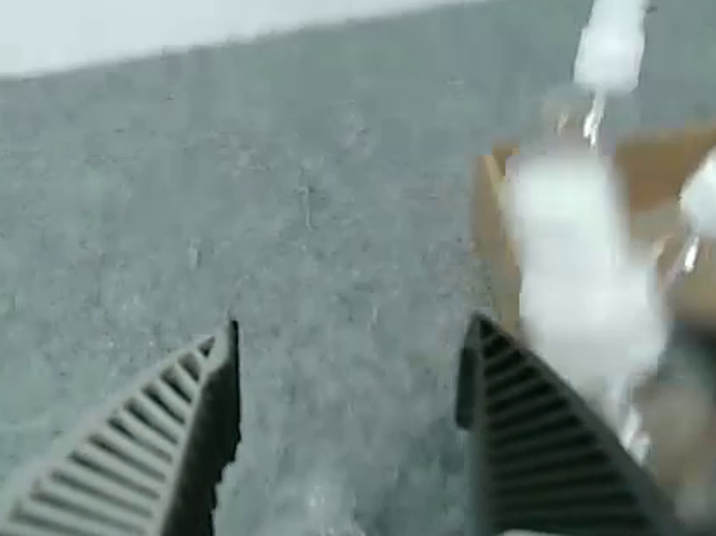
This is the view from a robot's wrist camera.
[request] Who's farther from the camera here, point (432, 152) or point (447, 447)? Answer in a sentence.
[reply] Ranking point (432, 152) and point (447, 447) by depth, the farther comes out as point (432, 152).
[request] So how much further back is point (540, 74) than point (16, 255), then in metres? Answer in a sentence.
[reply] The depth gap between point (16, 255) and the farther point (540, 74) is 0.068 m.
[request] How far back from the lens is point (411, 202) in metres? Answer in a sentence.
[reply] In camera coordinates, point (411, 202) has a depth of 0.371 m.
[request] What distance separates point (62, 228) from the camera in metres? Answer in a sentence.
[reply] The camera sees point (62, 228) at a depth of 0.369 m.
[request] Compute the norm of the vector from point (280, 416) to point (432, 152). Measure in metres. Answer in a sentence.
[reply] Going straight from point (280, 416) to point (432, 152) covers 0.161 m.
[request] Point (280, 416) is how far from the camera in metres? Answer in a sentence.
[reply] Measured from the camera, point (280, 416) is 0.304 m away.
